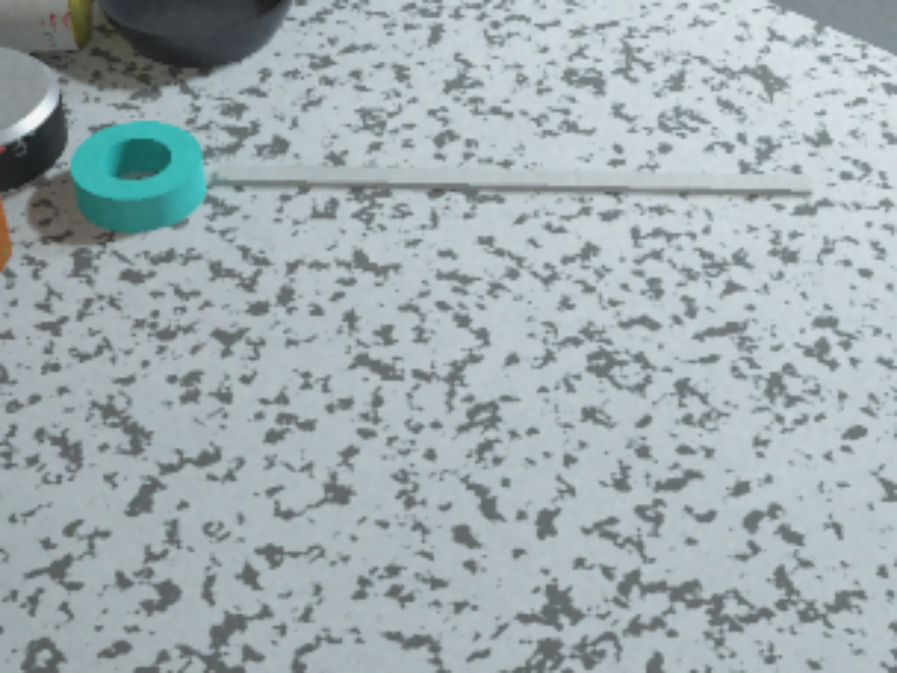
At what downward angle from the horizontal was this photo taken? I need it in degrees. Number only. 43
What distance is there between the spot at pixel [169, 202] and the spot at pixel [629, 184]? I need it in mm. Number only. 211
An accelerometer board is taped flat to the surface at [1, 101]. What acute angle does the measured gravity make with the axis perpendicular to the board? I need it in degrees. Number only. 0
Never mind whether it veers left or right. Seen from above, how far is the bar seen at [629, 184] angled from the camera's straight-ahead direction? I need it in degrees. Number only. 87
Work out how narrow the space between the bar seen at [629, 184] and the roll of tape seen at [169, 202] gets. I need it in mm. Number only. 5
